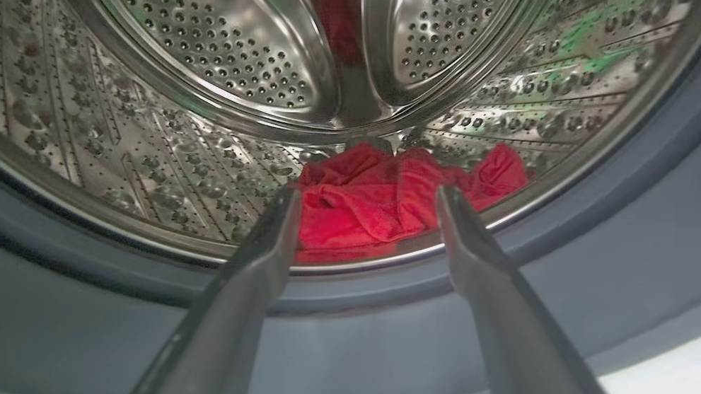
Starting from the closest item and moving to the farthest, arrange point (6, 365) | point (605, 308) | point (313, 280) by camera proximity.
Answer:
point (6, 365) → point (605, 308) → point (313, 280)

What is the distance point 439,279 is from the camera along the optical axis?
0.731ft

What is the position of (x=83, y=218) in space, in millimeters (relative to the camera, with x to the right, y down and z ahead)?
(-126, 10, 171)

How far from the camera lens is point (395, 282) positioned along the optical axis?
227mm

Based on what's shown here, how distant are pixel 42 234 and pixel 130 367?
6.5cm

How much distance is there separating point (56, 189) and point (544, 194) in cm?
25.8

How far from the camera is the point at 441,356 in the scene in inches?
7.18

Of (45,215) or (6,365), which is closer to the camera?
(6,365)

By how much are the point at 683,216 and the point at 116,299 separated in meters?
0.255

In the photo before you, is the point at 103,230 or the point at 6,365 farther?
the point at 103,230

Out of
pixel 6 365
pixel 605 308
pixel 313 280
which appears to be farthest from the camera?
pixel 313 280

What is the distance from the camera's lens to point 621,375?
0.144 meters

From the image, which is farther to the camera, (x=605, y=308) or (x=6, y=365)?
(x=605, y=308)

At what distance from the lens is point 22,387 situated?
0.120 m

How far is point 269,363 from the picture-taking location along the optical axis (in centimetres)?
18.0

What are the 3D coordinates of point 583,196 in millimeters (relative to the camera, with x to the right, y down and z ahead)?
(134, 0, 192)

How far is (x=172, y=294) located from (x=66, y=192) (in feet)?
0.224

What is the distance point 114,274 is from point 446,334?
16.7 cm

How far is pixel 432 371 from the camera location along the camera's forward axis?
0.177 metres

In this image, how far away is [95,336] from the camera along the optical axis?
0.478 feet

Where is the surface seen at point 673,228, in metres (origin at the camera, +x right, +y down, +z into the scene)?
(0.145, 0.015, 0.144)

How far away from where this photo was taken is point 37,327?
13.1 cm

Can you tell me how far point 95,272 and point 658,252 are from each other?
0.829 feet
